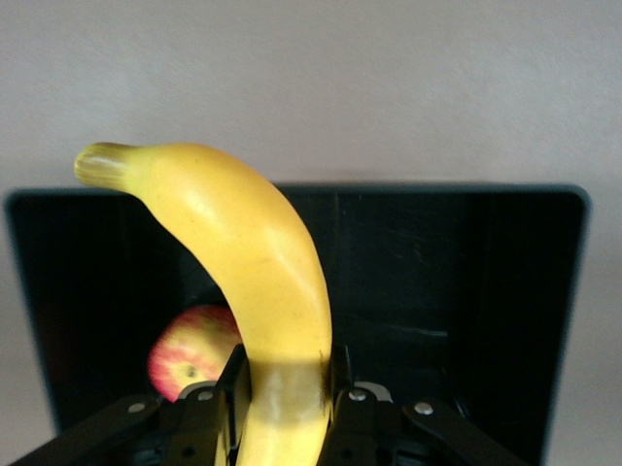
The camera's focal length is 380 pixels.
The distance between the camera and the surface at (54, 36) comes out to 28.2 centimetres.
The direct distance between the surface at (448, 16) and the surface at (84, 16) works out to 26.5 centimetres.
Of the surface at (259, 335) and the surface at (448, 16), the camera is closer to the surface at (259, 335).
Measured from the camera, the farther of the surface at (226, 292) and the surface at (61, 152) is the surface at (61, 152).
Relative to the camera, the surface at (84, 16) sits at a depth of 27.7 centimetres.
Seen from the camera, the surface at (266, 279) lies at a depth of 13.0 centimetres.
